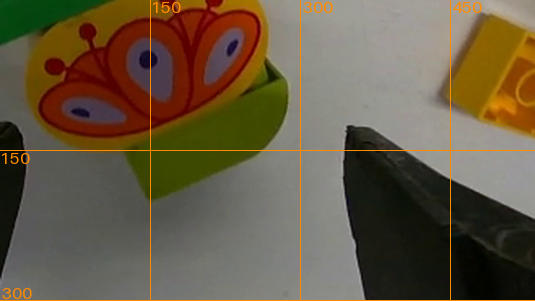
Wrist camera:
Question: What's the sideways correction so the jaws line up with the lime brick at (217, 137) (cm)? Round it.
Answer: right: 1 centimeter

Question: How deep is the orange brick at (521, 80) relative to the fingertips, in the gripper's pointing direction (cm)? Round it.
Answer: 4 centimeters

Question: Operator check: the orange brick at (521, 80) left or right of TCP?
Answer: right

